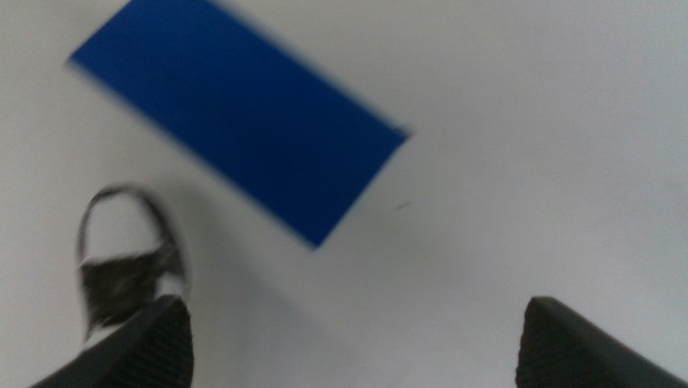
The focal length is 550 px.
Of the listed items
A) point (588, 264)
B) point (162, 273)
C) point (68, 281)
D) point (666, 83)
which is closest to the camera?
point (162, 273)

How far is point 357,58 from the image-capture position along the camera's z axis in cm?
35.6

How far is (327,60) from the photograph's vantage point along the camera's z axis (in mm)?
354

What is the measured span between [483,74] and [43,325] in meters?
0.30

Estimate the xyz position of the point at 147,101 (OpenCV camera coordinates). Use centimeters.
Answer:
(-12.1, -5.7, 33.3)

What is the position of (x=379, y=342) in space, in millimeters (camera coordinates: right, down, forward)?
(20, 83, 308)

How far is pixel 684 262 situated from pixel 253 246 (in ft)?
0.85

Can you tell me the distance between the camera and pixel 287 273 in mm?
313

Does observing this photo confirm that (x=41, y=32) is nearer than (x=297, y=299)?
No

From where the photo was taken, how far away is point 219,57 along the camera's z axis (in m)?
0.35

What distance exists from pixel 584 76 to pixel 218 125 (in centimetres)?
24.1

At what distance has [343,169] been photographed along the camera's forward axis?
0.33 m

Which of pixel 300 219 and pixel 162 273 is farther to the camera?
pixel 300 219

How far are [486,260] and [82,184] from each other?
0.24m

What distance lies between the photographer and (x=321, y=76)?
0.35m

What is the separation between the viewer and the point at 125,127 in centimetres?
32.8

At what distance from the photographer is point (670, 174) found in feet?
1.17

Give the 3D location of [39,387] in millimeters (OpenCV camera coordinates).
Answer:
(-44, 28, 78)

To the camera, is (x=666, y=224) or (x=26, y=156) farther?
(x=666, y=224)

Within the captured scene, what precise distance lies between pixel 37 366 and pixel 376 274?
7.49 inches

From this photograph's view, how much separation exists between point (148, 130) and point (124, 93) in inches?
1.18

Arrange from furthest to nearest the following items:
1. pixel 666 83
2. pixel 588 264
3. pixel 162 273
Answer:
pixel 666 83 > pixel 588 264 > pixel 162 273

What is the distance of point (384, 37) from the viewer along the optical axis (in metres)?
0.36
